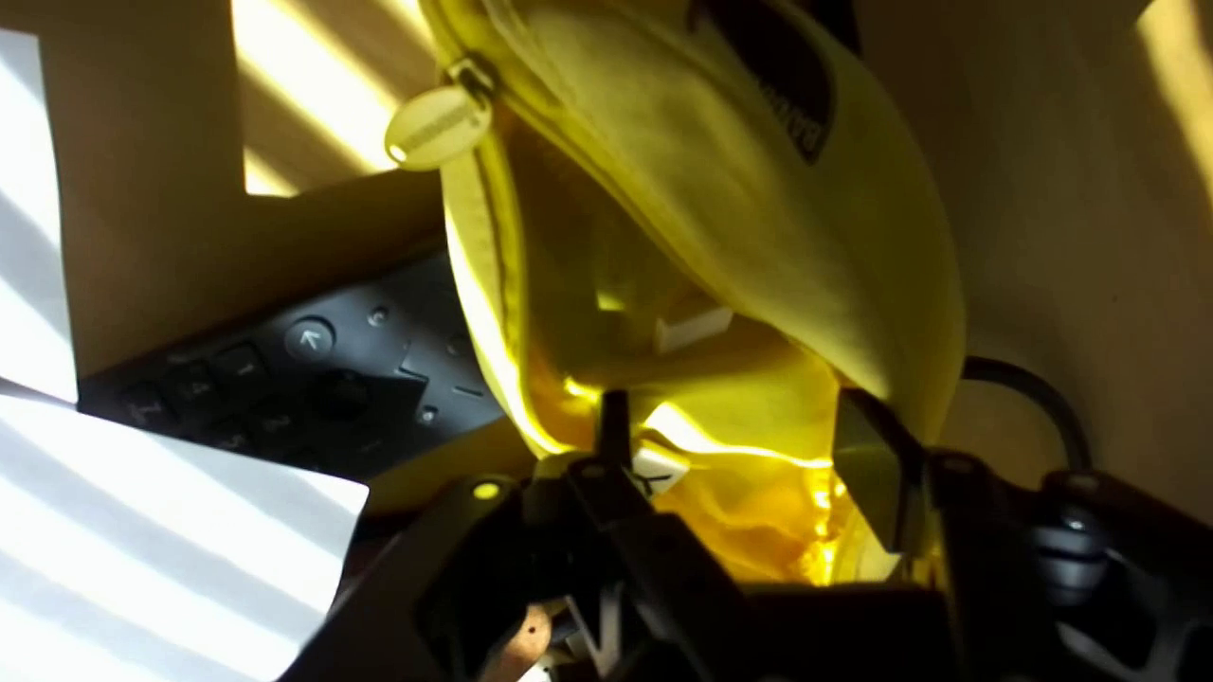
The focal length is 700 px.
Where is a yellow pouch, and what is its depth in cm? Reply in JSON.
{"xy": [705, 261], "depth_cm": 13.7}
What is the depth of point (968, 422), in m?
0.235
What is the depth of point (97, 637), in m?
0.149
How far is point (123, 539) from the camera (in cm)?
13.9
